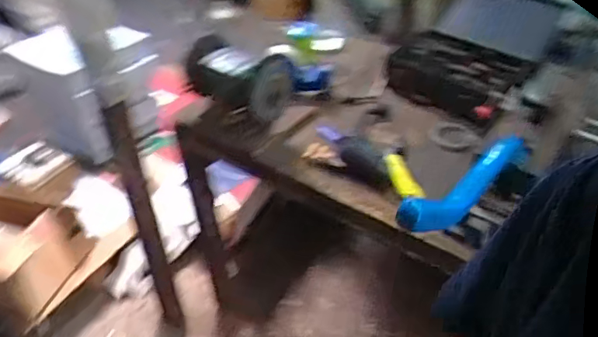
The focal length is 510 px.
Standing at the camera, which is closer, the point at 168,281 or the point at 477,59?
the point at 477,59

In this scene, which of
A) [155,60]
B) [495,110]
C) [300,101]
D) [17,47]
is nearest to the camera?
[495,110]

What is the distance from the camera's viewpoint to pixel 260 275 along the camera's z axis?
6.074ft

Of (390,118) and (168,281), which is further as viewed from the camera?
(168,281)

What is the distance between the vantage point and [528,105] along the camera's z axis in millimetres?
923

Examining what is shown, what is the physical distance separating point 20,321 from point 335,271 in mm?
1075

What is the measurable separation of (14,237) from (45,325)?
31.4cm

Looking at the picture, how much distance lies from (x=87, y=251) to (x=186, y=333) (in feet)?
1.413

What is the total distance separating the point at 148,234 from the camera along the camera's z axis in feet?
5.345

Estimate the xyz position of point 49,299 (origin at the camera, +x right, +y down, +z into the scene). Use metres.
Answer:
(-0.818, 0.429, 1.670)

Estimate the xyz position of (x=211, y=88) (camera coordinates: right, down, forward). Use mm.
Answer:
(-197, -182, 1153)

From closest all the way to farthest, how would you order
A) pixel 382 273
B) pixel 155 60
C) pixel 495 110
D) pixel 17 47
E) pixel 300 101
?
pixel 495 110, pixel 300 101, pixel 382 273, pixel 17 47, pixel 155 60

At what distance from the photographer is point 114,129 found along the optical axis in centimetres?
124.4

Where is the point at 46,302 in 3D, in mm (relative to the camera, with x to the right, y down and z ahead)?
(-827, 438, 1669)

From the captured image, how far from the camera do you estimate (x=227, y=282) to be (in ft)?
5.930

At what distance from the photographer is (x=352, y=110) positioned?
4.151 ft

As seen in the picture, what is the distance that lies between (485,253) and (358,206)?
244mm

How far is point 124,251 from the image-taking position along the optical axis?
176.6 cm

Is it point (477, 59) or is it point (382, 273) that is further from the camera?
point (382, 273)

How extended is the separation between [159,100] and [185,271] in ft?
3.665

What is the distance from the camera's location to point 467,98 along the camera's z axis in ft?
4.190

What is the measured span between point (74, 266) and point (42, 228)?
0.164 m

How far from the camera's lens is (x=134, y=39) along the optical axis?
2150 millimetres
